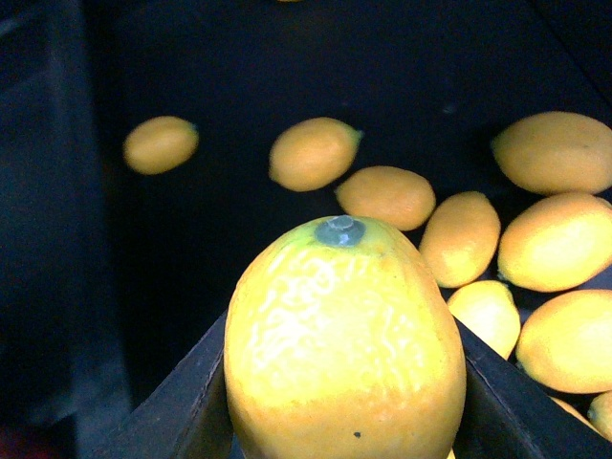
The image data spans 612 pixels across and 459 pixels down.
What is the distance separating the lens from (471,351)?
77 mm

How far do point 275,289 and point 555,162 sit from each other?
28.6 cm

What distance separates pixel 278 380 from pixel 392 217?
0.251m

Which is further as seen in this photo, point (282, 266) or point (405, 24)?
point (405, 24)

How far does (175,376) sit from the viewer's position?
0.228ft

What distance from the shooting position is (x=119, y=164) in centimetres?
41.6

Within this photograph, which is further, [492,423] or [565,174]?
[565,174]

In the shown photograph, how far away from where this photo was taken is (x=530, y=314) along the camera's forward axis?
278mm

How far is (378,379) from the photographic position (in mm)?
65

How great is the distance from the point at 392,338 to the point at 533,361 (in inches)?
9.70

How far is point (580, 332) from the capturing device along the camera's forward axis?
0.242m

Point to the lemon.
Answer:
[343,336]

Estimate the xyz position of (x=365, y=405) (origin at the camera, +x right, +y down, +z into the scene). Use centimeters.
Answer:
(1.0, 2.9, 6.5)

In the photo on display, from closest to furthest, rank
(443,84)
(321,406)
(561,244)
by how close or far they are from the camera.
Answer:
(321,406) → (561,244) → (443,84)

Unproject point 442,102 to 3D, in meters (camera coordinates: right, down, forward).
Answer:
(0.131, -0.126, 0.365)

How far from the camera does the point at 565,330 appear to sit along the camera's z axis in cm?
24.7

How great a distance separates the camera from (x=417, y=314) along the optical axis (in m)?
0.069

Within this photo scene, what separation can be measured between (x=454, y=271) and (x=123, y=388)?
0.878ft
